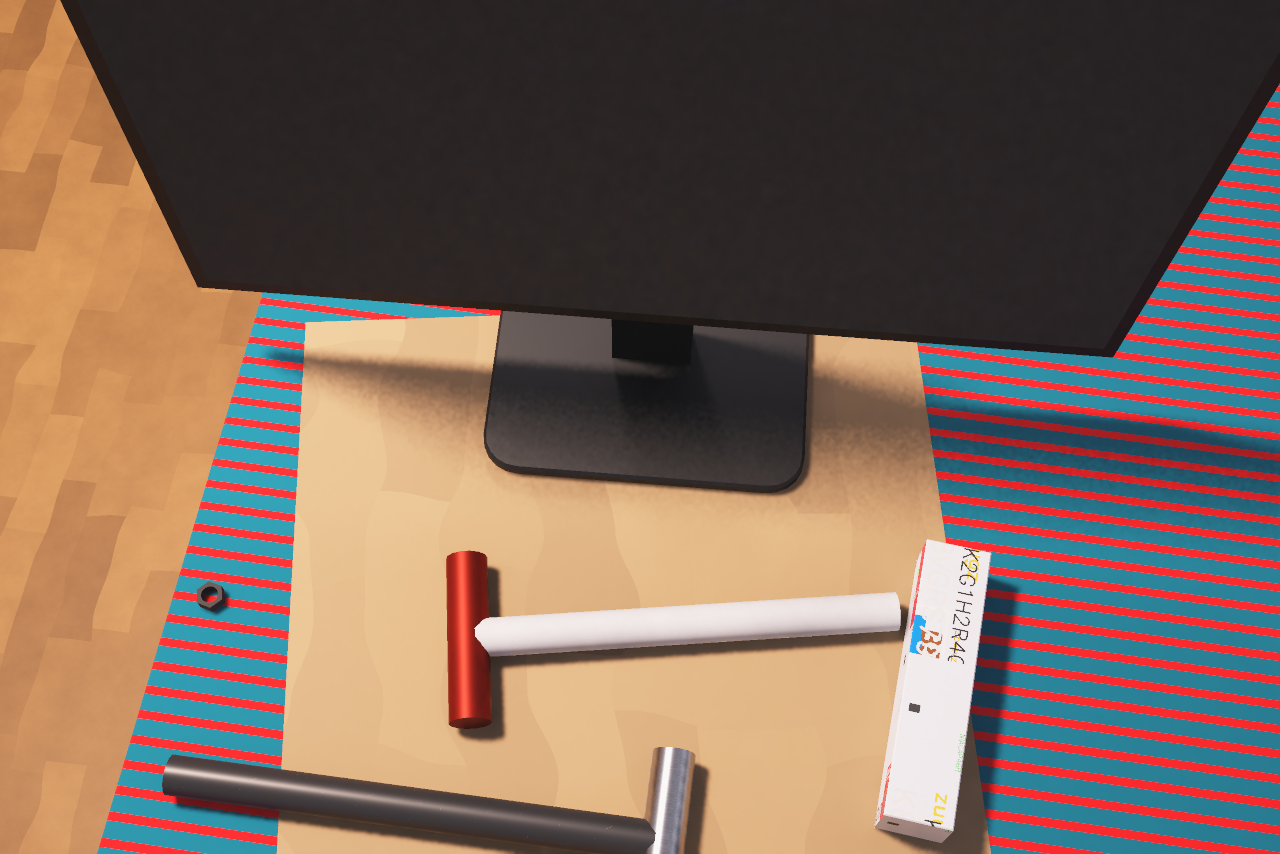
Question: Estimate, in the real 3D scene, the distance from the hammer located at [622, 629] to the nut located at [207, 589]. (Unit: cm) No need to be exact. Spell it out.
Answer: twenty-seven centimetres

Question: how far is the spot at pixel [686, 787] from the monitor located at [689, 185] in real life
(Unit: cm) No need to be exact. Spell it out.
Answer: thirty-six centimetres

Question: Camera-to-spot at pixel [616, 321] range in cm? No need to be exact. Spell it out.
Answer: one hundred two centimetres

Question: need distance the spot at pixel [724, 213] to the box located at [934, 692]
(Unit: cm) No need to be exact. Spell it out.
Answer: thirty-two centimetres

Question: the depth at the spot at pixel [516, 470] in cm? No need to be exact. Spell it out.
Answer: one hundred three centimetres

